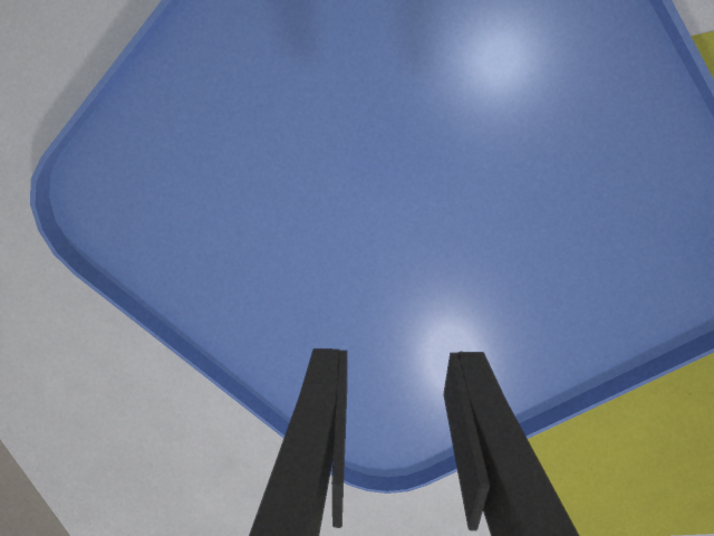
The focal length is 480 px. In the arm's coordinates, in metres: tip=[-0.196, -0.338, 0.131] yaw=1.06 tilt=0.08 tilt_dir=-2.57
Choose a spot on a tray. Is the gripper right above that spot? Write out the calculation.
Tray: pixel (399, 204)
Spot straight below the gripper: (398, 241)
Error right in the image ≈ -0.001 m
Error up in the image ≈ 0.018 m
Image right, in the arm's axes = (cos(yaw), sin(yaw)) = (cos(1.06), sin(1.06)) = (0.489, 0.872)
Image up, in the arm's axes = (-sin(yaw), cos(yaw)) = (-0.872, 0.489)
Move = error right · image right + error up · image up = -0.001 · (0.489, 0.872) + 0.018 · (-0.872, 0.489) = (-0.016, 0.008) m
Goal = tip + move = (-0.196, -0.338) + (-0.016, 0.008) = (-0.212, -0.330) m
Distance to move = √((-0.016)² + 0.008²) = 0.018 m
Lined up (within 0.02 m)? 0.018 < 0.02, so yes
